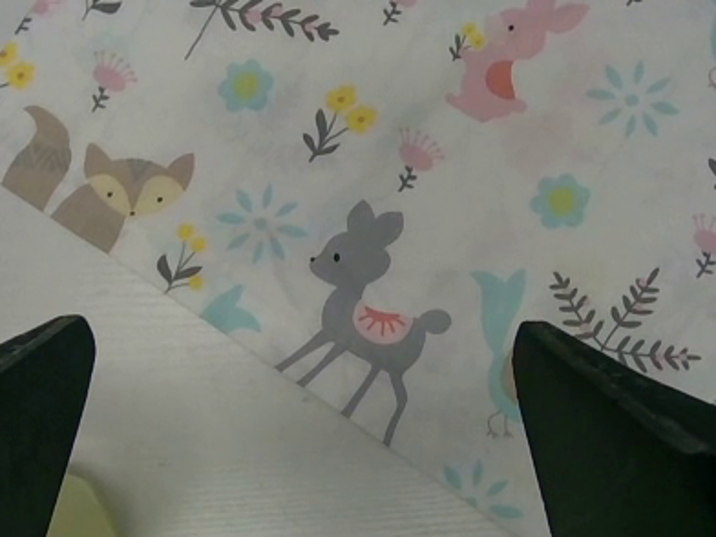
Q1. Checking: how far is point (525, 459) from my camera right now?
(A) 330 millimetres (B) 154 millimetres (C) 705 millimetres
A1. (A)

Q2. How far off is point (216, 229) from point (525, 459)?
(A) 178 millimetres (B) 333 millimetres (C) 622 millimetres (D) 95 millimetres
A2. (A)

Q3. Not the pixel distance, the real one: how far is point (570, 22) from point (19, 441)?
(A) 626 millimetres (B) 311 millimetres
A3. (B)

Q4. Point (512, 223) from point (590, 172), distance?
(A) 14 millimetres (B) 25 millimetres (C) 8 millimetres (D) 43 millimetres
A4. (D)

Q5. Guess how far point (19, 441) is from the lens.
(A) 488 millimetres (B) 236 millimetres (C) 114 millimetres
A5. (C)

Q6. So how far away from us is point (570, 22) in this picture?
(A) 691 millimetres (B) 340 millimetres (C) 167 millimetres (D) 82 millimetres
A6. (B)

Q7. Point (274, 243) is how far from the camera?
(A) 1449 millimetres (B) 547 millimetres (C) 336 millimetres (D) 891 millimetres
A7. (C)

